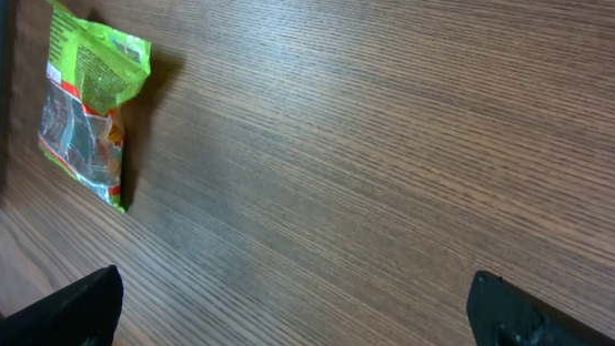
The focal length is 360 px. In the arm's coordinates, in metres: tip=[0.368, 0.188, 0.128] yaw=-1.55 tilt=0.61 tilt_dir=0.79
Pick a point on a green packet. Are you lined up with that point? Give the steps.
Green packet: pixel (100, 57)
Where the gripper would land if lowered straight down: (395, 211)
Error right in the image ≈ -0.231 m
Error up in the image ≈ 0.115 m
Image right, in the arm's axes = (cos(yaw), sin(yaw)) = (cos(-1.55), sin(-1.55)) = (0.021, -1.000)
Image up, in the arm's axes = (-sin(yaw), cos(yaw)) = (1.000, 0.021)
Move = error right × image right + error up × image up = -0.231 × (0.021, -1.000) + 0.115 × (1.000, 0.021) = (0.110, 0.233) m
New position = tip + move = (0.368, 0.188) + (0.110, 0.233) = (0.478, 0.421) m
Length of the move = √(0.110² + 0.233²) = 0.258 m
Lined up (within 0.02 m)? 0.258 ≥ 0.02, so no
